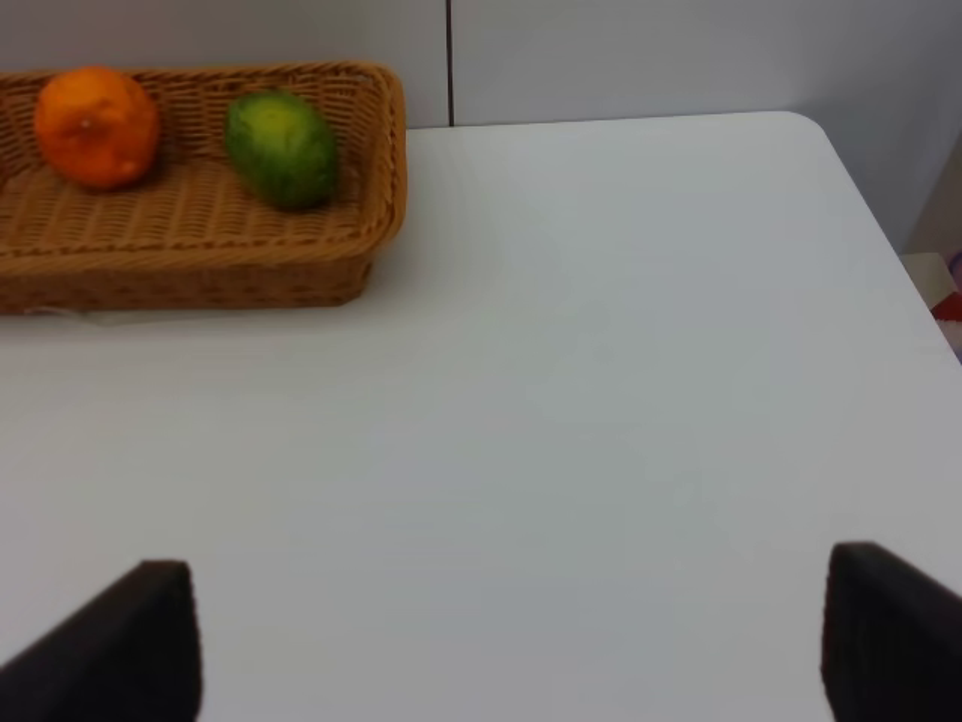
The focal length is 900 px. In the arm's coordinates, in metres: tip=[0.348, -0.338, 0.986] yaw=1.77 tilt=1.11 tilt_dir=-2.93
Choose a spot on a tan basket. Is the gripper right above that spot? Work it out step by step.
Tan basket: pixel (197, 271)
Going straight down, the gripper lands: below the image
Error right in the image ≈ -0.157 m
Error up in the image ≈ 0.297 m
Image right, in the arm's axes = (cos(yaw), sin(yaw)) = (cos(1.77), sin(1.77)) = (-0.198, 0.980)
Image up, in the arm's axes = (-sin(yaw), cos(yaw)) = (-0.980, -0.198)
Move = error right × image right + error up × image up = -0.157 × (-0.198, 0.980) + 0.297 × (-0.980, -0.198) = (-0.260, -0.213) m
Goal = tip + move = (0.348, -0.338) + (-0.260, -0.213) = (0.088, -0.551) m
Distance to move = √((-0.260)² + (-0.213)²) = 0.336 m
Lined up (within 0.02 m)? 0.336 ≥ 0.02, so no
